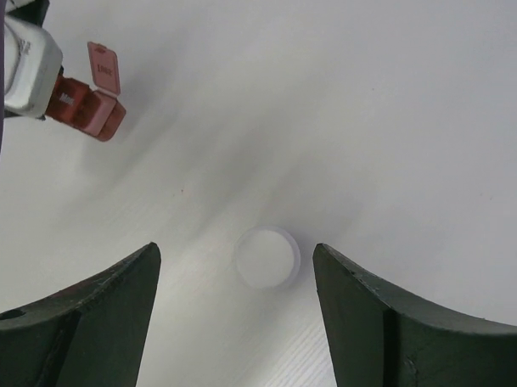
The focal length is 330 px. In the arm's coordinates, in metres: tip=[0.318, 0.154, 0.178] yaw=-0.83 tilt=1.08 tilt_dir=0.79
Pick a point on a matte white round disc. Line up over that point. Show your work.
Matte white round disc: pixel (266, 255)
Where the gripper would land: (248, 259)
Offset right in the picture ≈ 0.013 m
Offset up in the picture ≈ 0.003 m
Picture right, in the arm's axes = (cos(yaw), sin(yaw)) = (cos(-0.83), sin(-0.83)) = (0.675, -0.738)
Picture up, in the arm's axes = (-sin(yaw), cos(yaw)) = (0.738, 0.675)
Move = offset right × picture right + offset up × picture up = 0.013 × (0.675, -0.738) + 0.003 × (0.738, 0.675) = (0.011, -0.008) m
Target = tip + move = (0.318, 0.154) + (0.011, -0.008) = (0.329, 0.146) m
Distance to move = √(0.011² + (-0.008)²) = 0.014 m
Already lined up (within 0.02 m)? 0.014 < 0.02, so yes
